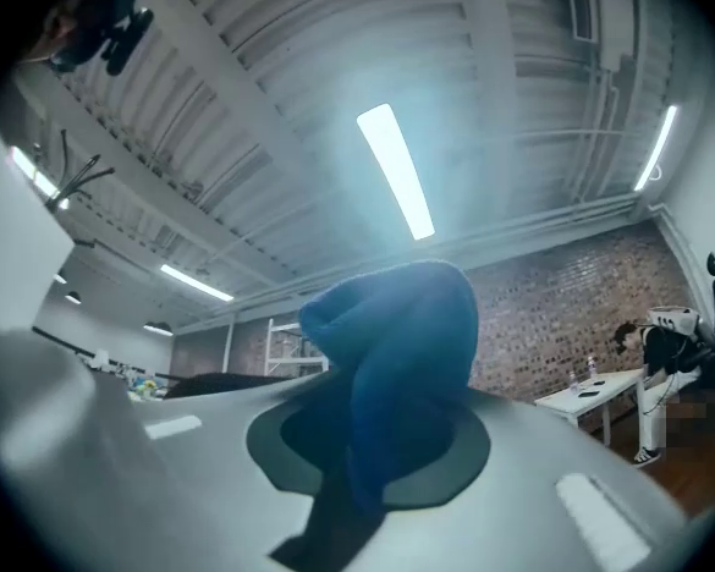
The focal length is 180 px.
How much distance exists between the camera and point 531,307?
153.5 cm

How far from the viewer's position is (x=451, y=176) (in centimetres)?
156.6

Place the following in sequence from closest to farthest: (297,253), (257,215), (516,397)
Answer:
(516,397) < (257,215) < (297,253)

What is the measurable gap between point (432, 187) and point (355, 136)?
945mm

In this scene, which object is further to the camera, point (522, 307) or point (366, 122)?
point (522, 307)

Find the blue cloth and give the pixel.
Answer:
(402,337)

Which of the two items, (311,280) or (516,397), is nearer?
(516,397)

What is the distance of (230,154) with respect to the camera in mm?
1339

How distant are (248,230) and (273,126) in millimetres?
1564

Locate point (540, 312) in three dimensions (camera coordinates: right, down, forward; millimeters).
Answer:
(1988, 308, 1457)

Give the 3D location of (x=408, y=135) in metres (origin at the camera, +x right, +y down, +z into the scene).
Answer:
(0.414, -1.280, 1.248)

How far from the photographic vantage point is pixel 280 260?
9.544 ft

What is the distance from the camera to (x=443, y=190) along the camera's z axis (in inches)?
67.91

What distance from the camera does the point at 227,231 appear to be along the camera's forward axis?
7.269ft

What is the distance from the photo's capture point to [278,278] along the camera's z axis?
2968mm

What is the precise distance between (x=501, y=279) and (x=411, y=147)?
176.5 cm

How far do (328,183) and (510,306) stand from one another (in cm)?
234.8

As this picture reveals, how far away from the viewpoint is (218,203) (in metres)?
1.824
